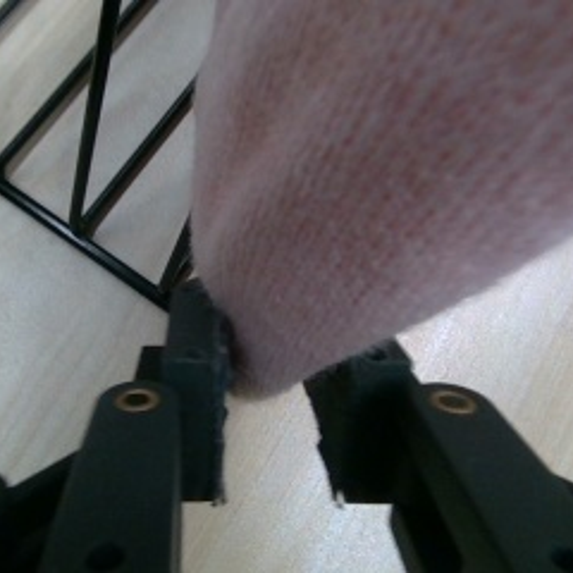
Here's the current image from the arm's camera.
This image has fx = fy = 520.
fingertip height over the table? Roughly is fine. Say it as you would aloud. forty-two millimetres
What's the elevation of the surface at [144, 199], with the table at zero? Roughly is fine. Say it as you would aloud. zero millimetres
